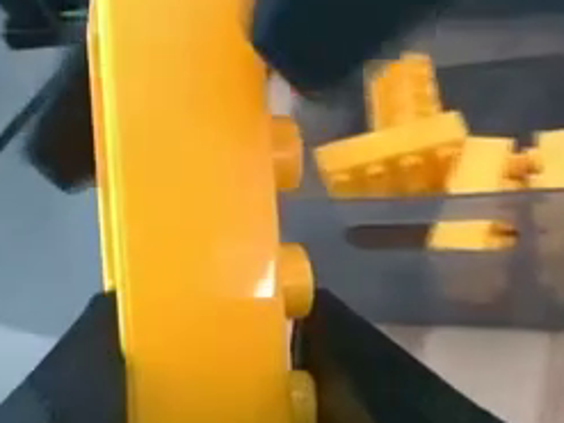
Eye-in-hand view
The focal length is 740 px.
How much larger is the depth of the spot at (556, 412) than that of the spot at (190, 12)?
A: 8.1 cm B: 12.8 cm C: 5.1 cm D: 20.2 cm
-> D
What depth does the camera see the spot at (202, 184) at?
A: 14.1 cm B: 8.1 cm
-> B
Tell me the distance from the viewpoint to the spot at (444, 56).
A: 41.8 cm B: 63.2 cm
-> A
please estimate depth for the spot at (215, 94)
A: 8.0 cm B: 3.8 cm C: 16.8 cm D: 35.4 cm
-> A
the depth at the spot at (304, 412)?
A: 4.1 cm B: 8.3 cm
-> B
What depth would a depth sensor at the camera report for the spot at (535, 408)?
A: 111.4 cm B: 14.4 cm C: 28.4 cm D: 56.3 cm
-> C
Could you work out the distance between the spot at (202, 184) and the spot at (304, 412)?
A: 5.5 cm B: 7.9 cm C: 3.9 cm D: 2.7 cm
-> D
